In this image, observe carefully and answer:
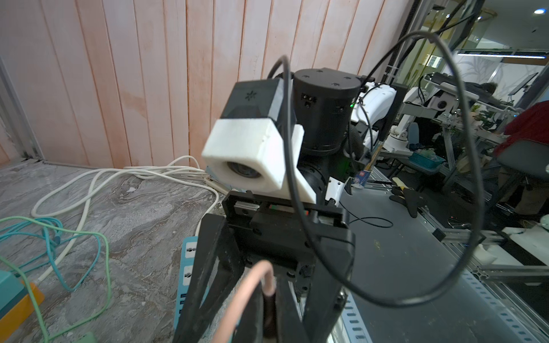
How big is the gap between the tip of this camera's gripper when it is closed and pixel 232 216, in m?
0.070

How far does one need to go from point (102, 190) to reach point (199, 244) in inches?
20.24

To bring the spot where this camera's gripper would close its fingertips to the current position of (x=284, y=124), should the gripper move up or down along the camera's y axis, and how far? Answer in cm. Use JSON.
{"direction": "up", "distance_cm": 7.2}

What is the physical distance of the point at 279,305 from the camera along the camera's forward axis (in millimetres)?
71

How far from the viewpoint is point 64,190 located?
460mm

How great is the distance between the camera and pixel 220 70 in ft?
1.714

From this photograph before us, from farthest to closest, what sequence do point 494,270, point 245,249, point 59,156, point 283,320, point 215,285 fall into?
1. point 59,156
2. point 494,270
3. point 245,249
4. point 215,285
5. point 283,320

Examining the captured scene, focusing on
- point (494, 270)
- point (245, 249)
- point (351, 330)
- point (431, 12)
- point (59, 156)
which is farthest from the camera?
point (59, 156)

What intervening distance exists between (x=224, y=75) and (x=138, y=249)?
441 millimetres

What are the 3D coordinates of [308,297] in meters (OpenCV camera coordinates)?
(0.021, 0.062, 0.105)

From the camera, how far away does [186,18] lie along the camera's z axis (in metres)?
0.460

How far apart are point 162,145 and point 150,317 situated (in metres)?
0.449

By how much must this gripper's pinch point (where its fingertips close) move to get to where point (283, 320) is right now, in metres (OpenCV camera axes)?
(0.004, -0.005, -0.031)

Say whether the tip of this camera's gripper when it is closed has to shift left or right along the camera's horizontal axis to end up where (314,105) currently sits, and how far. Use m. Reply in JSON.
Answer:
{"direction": "right", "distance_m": 0.036}

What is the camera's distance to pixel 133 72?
1.635 feet

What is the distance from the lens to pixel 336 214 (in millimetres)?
136

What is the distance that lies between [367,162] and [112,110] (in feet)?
2.133

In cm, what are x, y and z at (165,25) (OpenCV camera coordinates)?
(-25.1, -33.6, 46.1)

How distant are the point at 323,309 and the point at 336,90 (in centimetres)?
13.8

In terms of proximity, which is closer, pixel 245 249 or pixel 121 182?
pixel 245 249

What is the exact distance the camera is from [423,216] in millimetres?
666

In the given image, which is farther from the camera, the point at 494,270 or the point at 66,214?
the point at 494,270

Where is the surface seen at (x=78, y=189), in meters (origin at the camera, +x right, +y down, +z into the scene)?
(-0.469, 0.033, 0.471)

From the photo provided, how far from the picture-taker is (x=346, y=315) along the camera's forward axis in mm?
350

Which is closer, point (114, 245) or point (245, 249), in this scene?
point (245, 249)

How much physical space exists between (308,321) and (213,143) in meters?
0.096

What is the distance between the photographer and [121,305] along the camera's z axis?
0.299 metres
